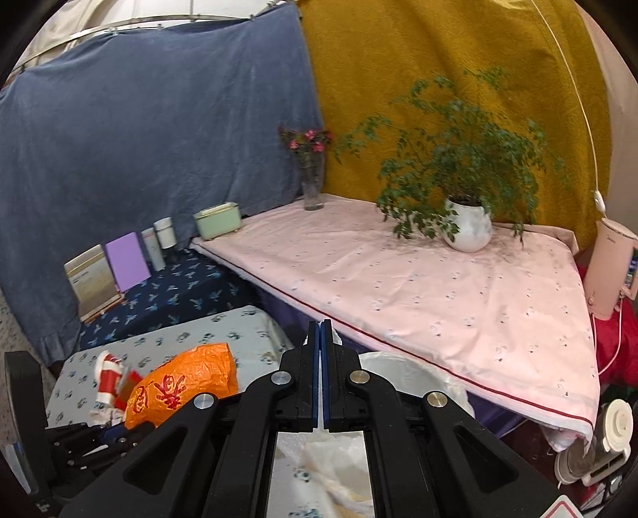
Which one is less deep in the scene, pixel (x=385, y=250) or the potted plant at (x=466, y=227)? potted plant at (x=466, y=227)
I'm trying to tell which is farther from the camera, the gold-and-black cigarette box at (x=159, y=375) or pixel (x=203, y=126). No gold-and-black cigarette box visible.
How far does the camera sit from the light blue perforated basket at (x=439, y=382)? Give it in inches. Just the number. Light blue perforated basket not found.
Does pixel (x=288, y=252) lie farther from the camera than the pink-clothed ledge at (x=418, y=279)? Yes or no? Yes.
